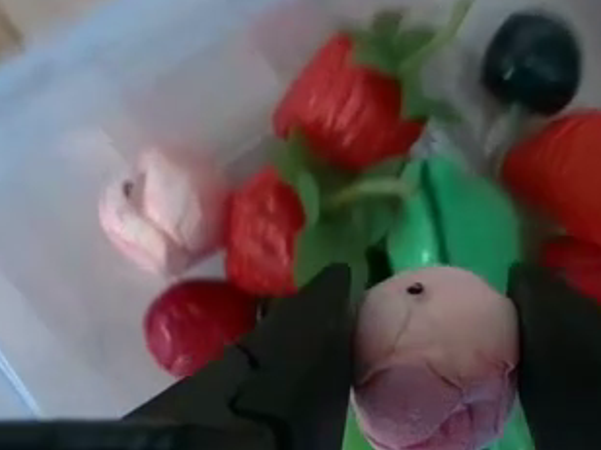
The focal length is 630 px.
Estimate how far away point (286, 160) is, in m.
0.14
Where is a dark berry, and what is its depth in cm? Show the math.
Position in the image: (533, 57)
Endpoints: (516, 107), (553, 15)
Apparent span = √((553 - 516)² + (107 - 15)²) = 99 px
Real span ≈ 2.3 cm
Distance from the camera = focal length · real span / apparent span = 630 · 2.3 / 99 = 14.6 cm
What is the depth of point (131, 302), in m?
0.15
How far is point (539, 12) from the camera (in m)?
0.15
